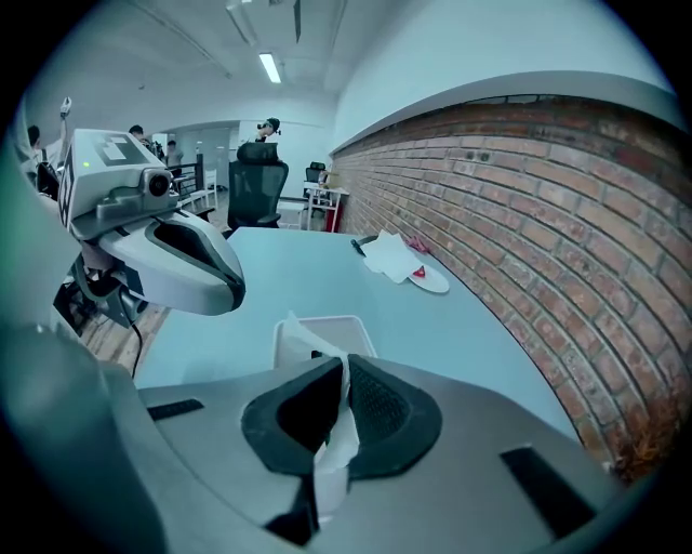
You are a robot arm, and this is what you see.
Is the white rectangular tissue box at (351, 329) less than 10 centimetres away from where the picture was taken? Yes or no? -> no
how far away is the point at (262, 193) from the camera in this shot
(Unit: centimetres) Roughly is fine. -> 107 centimetres
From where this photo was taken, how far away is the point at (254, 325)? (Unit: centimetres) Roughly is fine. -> 24 centimetres
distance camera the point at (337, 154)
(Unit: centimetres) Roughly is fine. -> 306 centimetres
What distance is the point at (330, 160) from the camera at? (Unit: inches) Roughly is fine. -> 138 inches
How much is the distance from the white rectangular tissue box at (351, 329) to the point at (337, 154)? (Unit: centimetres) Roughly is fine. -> 393 centimetres
